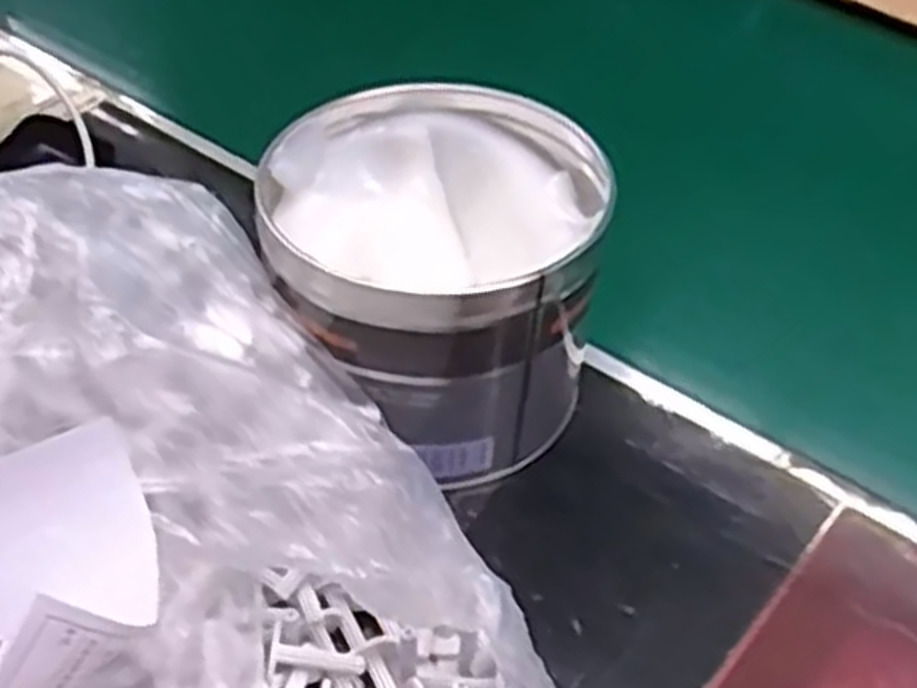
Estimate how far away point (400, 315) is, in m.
0.363
